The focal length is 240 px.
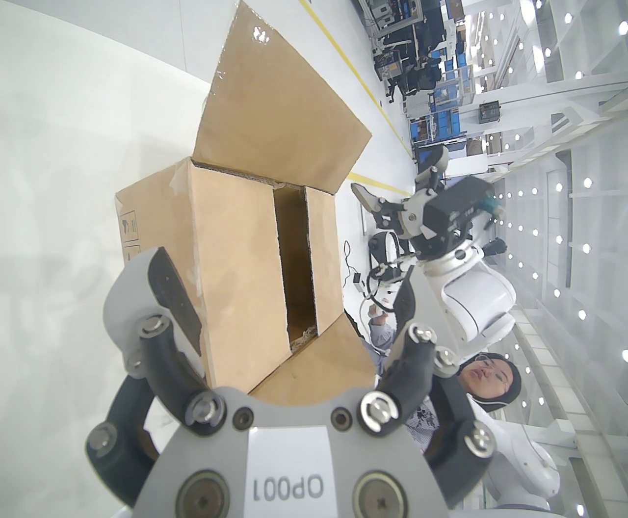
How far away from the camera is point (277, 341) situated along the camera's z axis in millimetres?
282

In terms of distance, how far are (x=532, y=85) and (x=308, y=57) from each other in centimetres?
596.8

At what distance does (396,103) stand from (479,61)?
2.36 m

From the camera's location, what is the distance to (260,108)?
0.19m

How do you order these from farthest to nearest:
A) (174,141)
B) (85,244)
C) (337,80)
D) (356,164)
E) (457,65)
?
(457,65) > (356,164) > (337,80) > (174,141) > (85,244)

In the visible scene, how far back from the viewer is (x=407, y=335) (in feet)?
0.27

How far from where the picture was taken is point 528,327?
5.62 meters

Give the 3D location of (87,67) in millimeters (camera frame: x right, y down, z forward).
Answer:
(-252, -225, 251)

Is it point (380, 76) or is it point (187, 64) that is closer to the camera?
point (187, 64)

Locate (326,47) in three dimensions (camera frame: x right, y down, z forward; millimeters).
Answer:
(300, -2233, 2408)

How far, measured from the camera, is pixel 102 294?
10.51 inches

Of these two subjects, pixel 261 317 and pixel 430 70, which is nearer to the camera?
pixel 261 317

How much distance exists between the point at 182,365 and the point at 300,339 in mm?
289

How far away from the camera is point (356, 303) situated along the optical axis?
2.89 meters

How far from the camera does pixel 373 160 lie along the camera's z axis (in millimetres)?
3839

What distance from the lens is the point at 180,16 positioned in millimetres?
987

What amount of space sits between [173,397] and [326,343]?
1.080 ft

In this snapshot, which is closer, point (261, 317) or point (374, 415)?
point (374, 415)

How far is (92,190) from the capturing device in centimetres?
26.1

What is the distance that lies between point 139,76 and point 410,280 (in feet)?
1.39

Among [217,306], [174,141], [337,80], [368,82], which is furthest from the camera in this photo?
[368,82]

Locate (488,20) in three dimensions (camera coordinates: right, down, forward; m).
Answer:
(4.404, -5.459, 4.744)

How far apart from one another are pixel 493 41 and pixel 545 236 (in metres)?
4.88
